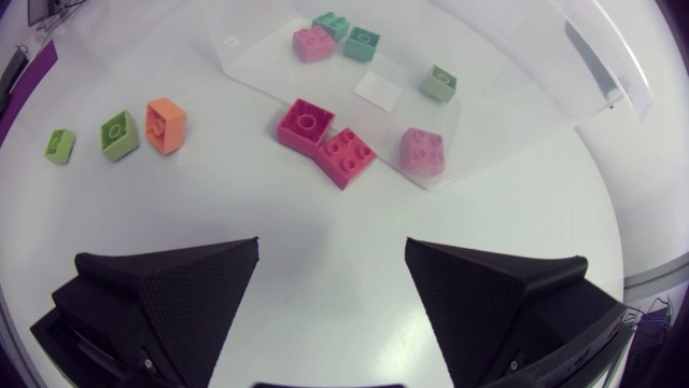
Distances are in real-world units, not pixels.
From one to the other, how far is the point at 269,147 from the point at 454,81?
0.137 metres

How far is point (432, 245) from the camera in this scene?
0.273ft

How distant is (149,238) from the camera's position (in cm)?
13.8

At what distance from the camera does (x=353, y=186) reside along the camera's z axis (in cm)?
18.3

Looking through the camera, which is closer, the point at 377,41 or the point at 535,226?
the point at 377,41

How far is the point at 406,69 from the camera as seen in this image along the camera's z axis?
112mm

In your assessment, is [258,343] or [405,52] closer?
[405,52]

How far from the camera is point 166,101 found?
0.150m

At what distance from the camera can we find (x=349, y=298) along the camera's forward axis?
0.152 metres

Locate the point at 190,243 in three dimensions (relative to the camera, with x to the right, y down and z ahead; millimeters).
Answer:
(-100, 42, 145)

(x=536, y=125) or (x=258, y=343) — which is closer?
(x=536, y=125)

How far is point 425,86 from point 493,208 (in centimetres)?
15.8

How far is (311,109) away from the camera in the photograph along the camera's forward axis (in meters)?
0.178

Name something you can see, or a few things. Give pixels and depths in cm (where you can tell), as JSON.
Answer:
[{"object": "pink brick", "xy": [313, 42]}, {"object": "pale green brick", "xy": [438, 82], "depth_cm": 10.8}]

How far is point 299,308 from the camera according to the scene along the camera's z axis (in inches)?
5.65

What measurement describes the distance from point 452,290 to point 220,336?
3.14 inches

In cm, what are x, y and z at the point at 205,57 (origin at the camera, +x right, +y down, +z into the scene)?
(-13.7, -13.0, 20.8)

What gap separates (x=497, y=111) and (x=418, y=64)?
4.7cm
